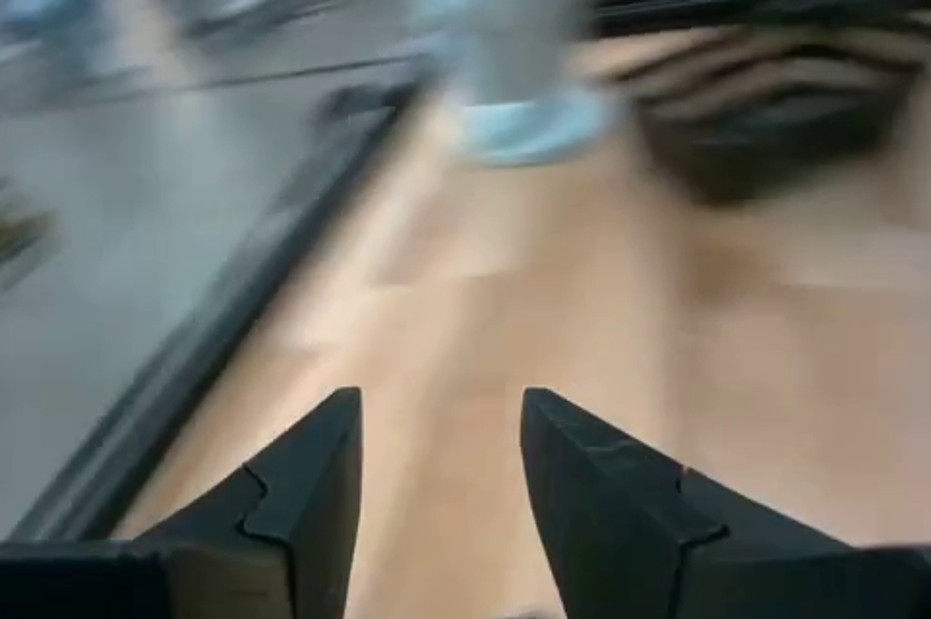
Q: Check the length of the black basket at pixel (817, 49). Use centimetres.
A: 18cm
